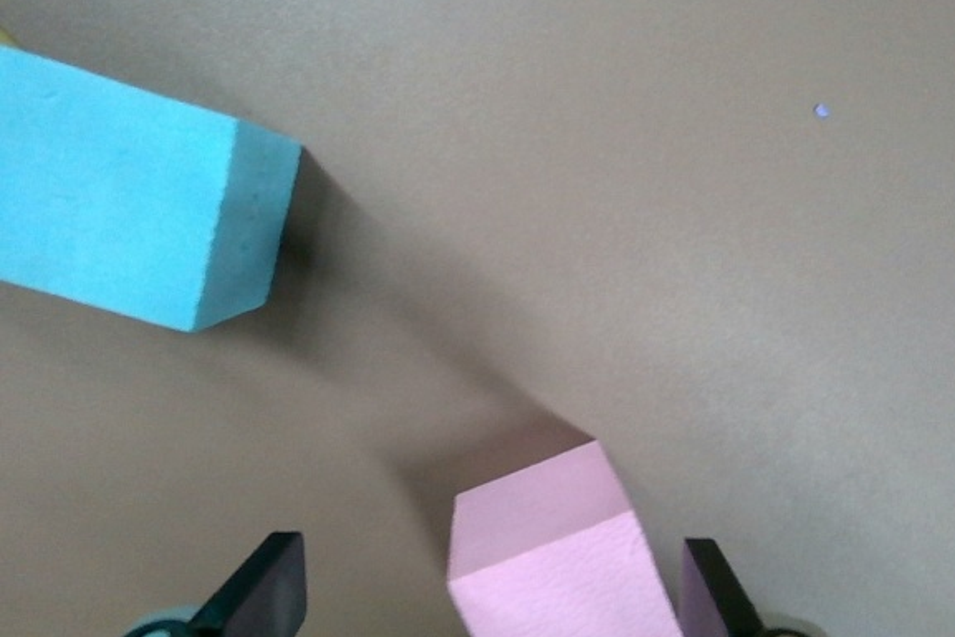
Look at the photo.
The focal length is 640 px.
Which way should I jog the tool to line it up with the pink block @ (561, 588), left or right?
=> right
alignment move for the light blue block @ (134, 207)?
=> left 3.7in, then up 3.7in
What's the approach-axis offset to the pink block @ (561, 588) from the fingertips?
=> 1.0in
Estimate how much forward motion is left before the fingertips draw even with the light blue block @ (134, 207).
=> 0.4in
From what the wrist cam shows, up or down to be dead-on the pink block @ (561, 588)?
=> down
